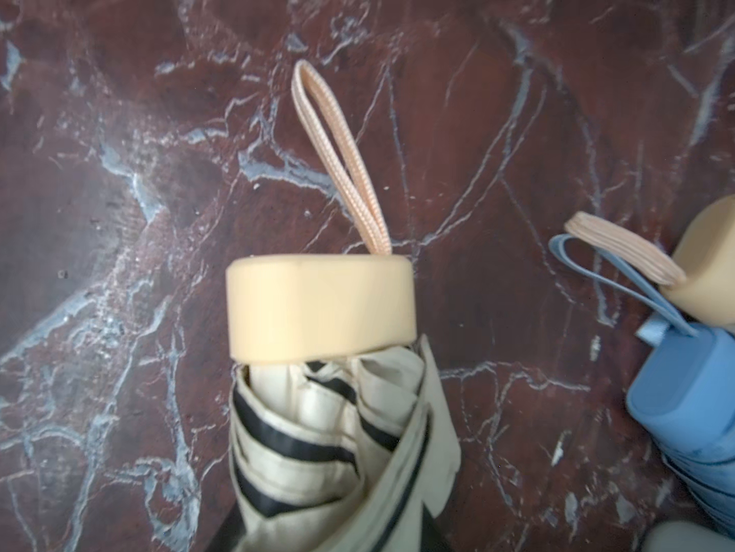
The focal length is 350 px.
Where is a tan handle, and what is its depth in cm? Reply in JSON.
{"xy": [602, 233], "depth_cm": 15.0}
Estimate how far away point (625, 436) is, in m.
0.174
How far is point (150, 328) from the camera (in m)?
0.135
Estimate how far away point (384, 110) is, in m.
0.149
